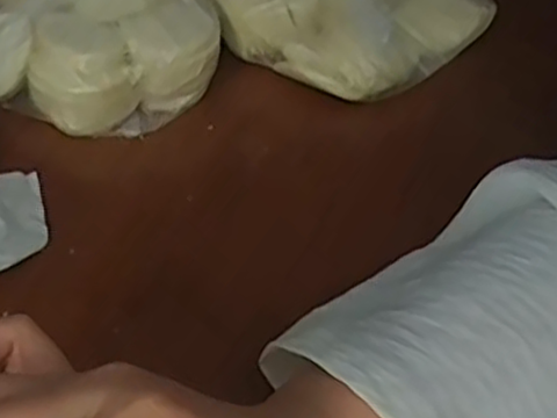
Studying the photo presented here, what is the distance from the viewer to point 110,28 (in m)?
0.431

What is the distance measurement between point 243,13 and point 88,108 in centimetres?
10.3

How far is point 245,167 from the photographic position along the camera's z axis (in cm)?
42.5

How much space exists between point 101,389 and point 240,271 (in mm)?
172

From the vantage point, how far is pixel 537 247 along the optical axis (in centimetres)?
31.9

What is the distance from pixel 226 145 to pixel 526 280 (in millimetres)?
182

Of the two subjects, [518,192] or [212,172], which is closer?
[518,192]

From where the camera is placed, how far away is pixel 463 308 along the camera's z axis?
0.984 ft

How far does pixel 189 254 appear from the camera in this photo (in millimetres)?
387

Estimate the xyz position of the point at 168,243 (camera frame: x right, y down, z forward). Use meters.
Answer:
(-0.052, 0.016, 0.391)

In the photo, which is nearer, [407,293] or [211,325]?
[407,293]

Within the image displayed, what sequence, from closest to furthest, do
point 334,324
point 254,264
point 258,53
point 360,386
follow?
point 360,386 < point 334,324 < point 254,264 < point 258,53

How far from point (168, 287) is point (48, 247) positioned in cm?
6.1

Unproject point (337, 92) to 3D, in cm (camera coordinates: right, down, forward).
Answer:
(3.2, -6.4, 45.7)

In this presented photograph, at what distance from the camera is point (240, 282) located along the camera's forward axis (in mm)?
381

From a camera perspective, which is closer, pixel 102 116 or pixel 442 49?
pixel 102 116

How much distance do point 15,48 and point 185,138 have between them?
99mm

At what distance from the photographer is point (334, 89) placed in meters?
0.456

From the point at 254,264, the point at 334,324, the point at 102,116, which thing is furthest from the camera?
the point at 102,116

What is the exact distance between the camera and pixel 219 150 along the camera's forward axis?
43.3 cm

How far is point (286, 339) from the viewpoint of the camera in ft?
1.009

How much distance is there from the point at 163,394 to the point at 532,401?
147 mm

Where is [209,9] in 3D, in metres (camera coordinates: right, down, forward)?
(-0.037, -0.107, 0.447)
